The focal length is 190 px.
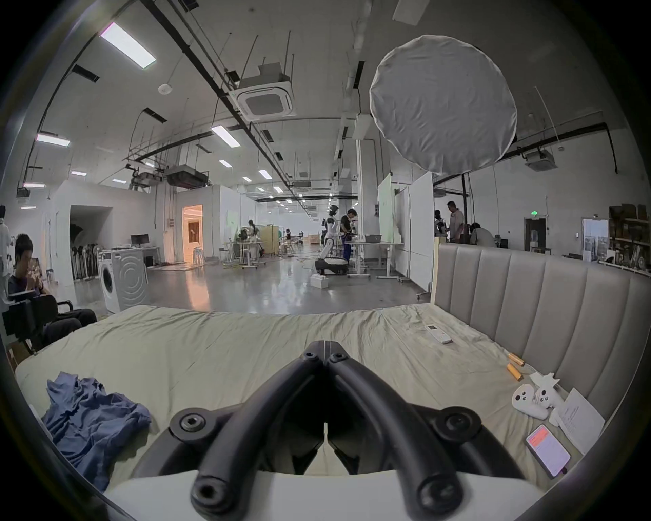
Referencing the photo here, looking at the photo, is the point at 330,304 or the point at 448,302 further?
the point at 330,304

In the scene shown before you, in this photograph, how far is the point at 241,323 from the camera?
2.731 feet

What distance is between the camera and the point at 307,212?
7.168 metres

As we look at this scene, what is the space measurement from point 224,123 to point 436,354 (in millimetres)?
6000

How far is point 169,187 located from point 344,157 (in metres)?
6.987

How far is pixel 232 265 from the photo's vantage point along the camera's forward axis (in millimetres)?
5404

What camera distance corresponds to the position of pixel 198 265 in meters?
5.468

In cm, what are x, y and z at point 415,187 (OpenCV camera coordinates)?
(151.0, -123.2, 288.5)

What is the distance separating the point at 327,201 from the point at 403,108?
6.567 meters

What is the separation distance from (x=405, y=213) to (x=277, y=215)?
508.7cm

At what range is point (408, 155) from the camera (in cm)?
100.8

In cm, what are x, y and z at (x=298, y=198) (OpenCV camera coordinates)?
(-103.4, -239.8, 710.7)

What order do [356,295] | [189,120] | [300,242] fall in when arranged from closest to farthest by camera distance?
[356,295]
[189,120]
[300,242]

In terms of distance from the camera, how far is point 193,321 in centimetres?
79.3

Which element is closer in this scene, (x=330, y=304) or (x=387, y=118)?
(x=387, y=118)

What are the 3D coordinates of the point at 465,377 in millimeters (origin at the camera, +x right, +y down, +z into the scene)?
(404, 338, 390)

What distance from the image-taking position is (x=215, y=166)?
633.9 centimetres

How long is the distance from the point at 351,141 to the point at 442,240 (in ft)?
21.765

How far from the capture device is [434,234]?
2.317m

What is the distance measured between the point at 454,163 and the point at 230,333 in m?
1.465

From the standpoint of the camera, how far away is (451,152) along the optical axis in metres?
0.829

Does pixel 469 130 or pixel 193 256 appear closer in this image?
pixel 469 130

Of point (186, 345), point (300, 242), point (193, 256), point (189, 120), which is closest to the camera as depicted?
point (186, 345)
